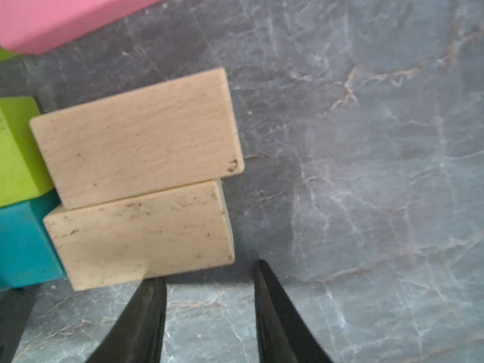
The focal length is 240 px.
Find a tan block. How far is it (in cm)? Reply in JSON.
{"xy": [163, 232], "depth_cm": 7.9}
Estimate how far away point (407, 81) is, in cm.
7.5
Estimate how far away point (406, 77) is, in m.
0.075
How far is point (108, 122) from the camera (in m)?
0.071
